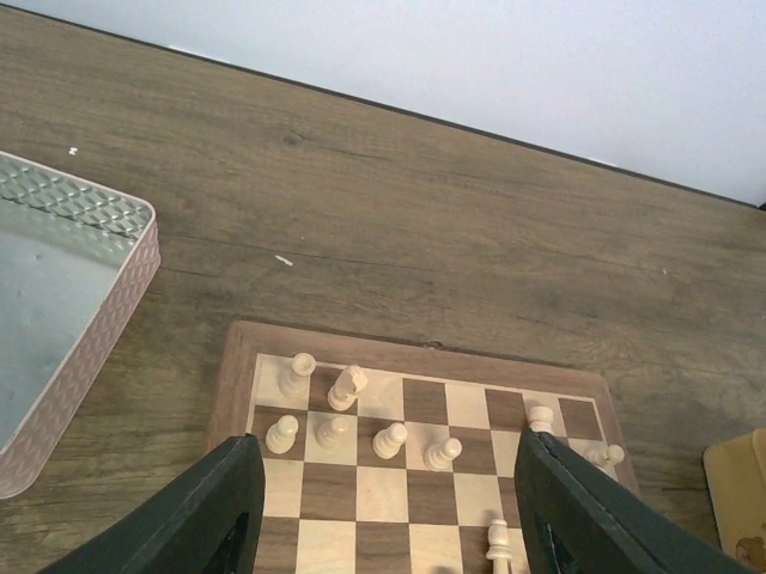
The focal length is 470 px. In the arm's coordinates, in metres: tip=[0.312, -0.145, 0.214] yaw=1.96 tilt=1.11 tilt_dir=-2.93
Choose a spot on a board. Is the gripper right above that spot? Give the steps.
Board: at (347, 511)
Where the gripper would land: (272, 567)
Gap right in the image ≈ 0.036 m
Gap up in the image ≈ 0.028 m
Image right, in the arm's axes = (cos(yaw), sin(yaw)) = (cos(1.96), sin(1.96)) = (-0.379, 0.925)
Image up, in the arm's axes = (-sin(yaw), cos(yaw)) = (-0.925, -0.379)
Move = gap right × image right + gap up × image up = 0.036 × (-0.379, 0.925) + 0.028 × (-0.925, -0.379) = (-0.040, 0.023) m
Goal = tip + move = (0.312, -0.145) + (-0.040, 0.023) = (0.272, -0.122) m
Length of the move = √((-0.040)² + 0.023²) = 0.046 m
Lined up (within 0.02 m)? 0.046 ≥ 0.02, so no
